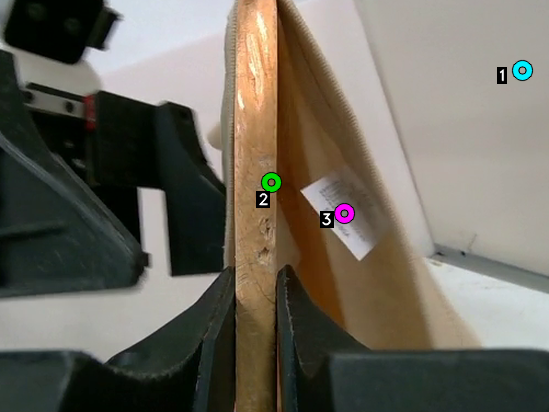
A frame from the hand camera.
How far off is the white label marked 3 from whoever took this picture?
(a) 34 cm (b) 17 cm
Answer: (b)
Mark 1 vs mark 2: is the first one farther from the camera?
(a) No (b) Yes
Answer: (b)
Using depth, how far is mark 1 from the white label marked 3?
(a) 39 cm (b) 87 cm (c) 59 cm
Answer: (c)
